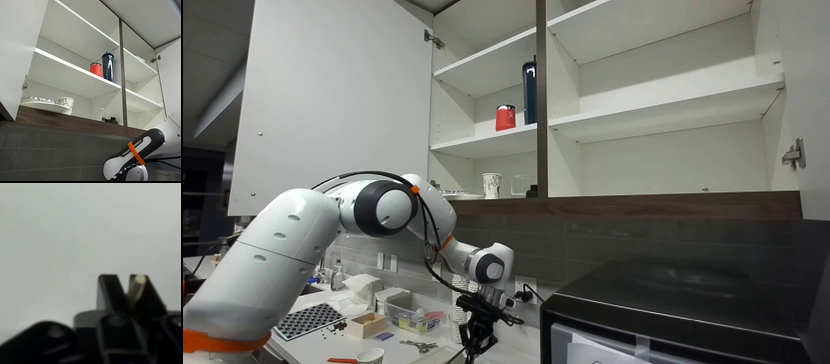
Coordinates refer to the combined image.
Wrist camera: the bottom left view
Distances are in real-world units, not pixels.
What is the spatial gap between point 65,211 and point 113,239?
1.75 inches

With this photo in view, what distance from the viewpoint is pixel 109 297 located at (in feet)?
0.491

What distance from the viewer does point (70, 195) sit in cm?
32.3

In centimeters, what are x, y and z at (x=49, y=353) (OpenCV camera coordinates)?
(-1.1, 2.0, 11.1)

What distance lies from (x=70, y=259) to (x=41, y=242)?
0.087 feet

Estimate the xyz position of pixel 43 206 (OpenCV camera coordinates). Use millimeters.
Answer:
(-35, -50, 317)

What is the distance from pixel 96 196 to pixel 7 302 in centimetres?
10.5

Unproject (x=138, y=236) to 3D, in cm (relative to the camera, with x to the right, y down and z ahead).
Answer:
(3.7, -3.0, 34.5)

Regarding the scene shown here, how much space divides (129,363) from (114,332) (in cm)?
2.3

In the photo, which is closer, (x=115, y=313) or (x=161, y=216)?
(x=115, y=313)

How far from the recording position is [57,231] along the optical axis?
12.72 inches

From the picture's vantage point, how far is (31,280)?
0.321 metres

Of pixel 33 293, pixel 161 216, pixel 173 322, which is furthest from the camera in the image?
pixel 161 216

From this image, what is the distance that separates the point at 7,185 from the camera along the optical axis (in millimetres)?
307

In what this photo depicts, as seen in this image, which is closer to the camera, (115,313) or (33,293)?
(115,313)

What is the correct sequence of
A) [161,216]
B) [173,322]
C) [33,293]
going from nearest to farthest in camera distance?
[173,322]
[33,293]
[161,216]

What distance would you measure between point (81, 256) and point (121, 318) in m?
0.203

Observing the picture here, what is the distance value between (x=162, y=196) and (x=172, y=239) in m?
0.035

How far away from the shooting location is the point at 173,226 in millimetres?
353

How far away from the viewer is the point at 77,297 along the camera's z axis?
33.4 cm

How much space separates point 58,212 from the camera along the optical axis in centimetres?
32.1

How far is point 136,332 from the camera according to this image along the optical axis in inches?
4.98
